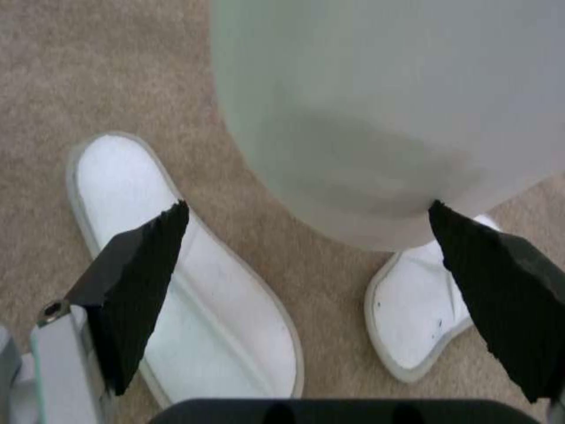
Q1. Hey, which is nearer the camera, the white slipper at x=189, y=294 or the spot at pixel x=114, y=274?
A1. Closer: the spot at pixel x=114, y=274

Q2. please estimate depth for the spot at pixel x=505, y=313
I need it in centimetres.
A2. Close to 8.5 cm.

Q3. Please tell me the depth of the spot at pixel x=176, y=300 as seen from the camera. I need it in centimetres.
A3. Roughly 24.5 cm from the viewpoint.

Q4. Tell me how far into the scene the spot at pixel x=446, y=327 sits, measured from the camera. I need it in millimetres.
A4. It's about 324 mm away.

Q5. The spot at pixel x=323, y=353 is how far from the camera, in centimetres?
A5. The spot at pixel x=323, y=353 sits about 29.3 cm away.

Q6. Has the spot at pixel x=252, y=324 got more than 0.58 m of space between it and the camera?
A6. No

